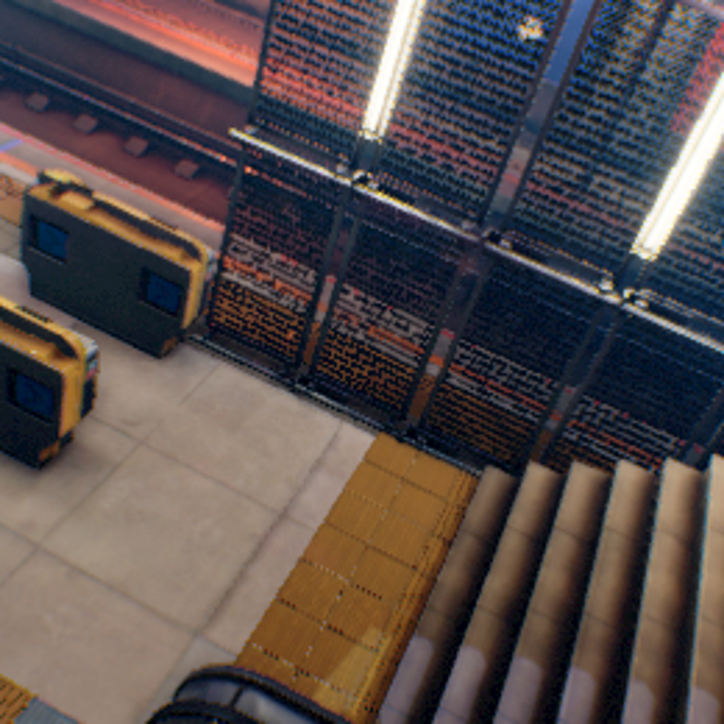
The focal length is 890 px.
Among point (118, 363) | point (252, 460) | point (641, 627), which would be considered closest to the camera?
point (641, 627)

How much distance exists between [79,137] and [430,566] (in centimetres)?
1055

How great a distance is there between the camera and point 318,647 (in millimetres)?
7187

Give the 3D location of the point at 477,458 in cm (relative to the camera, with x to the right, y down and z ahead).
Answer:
(123, 103, 957)

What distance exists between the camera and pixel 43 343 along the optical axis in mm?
7203

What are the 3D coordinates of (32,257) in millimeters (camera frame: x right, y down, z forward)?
(-3477, -1099, 9325)

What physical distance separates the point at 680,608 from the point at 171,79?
13115 millimetres

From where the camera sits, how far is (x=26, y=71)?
15.7m

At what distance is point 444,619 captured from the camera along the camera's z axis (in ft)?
24.4

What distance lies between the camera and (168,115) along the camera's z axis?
16.1 metres

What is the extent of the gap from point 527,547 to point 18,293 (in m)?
5.93

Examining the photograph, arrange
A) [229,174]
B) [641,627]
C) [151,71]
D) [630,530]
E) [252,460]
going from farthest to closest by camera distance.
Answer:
[151,71] → [229,174] → [252,460] → [630,530] → [641,627]

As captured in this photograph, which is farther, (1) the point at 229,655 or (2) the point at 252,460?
(2) the point at 252,460

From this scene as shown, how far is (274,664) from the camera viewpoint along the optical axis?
274 inches

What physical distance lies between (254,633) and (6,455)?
2743mm

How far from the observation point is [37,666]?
253 inches

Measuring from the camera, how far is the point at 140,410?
28.6 feet

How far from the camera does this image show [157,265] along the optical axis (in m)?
8.76

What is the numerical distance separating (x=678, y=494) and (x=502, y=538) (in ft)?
5.25

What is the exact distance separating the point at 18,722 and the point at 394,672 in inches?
111

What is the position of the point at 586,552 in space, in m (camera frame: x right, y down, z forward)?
(1.93, 1.65, 7.75)

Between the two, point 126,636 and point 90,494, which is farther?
point 90,494

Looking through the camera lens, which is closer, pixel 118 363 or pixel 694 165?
pixel 694 165
